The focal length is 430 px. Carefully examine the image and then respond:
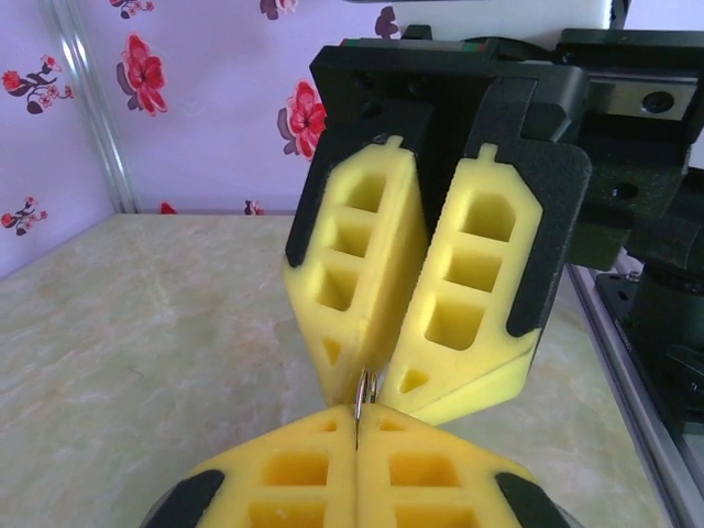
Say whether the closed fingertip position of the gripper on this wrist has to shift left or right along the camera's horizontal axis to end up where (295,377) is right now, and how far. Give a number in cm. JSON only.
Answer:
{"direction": "left", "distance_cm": 4.9}

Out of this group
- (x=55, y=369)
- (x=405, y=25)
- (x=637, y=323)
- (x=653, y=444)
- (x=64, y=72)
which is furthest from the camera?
(x=64, y=72)

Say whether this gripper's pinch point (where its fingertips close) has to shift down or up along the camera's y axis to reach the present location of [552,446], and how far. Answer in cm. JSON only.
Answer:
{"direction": "down", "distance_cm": 9.5}

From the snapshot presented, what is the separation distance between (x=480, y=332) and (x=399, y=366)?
0.018 m

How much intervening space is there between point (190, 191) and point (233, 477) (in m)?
0.780

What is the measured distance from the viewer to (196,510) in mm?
56

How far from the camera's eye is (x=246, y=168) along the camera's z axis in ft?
2.397

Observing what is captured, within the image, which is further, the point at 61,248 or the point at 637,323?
the point at 61,248

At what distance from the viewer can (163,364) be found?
39.5cm

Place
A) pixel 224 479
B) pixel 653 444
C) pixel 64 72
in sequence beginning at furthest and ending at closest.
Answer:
1. pixel 64 72
2. pixel 653 444
3. pixel 224 479

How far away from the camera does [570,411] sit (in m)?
0.316

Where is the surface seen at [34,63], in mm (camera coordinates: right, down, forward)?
(-466, -294, 629)

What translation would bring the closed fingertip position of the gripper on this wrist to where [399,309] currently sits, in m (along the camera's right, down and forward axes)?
(0.012, -0.018, 0.019)

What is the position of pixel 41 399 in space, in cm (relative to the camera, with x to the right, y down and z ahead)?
(-26.7, 11.7, 36.7)

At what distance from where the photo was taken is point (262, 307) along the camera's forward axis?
0.467 metres

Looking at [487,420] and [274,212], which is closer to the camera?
[487,420]

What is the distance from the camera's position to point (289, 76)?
644mm

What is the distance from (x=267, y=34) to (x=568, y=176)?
0.645 meters

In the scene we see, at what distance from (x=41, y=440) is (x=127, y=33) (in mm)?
603

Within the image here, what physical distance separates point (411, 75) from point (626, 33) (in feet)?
0.156

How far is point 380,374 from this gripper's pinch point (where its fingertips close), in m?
0.016

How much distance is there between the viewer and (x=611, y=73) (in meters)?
0.097

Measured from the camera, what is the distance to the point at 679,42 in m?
0.089

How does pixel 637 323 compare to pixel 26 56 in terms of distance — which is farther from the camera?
pixel 26 56

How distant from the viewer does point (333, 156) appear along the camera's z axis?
107mm

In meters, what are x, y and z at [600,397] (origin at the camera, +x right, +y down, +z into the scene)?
(0.188, 0.101, 0.325)
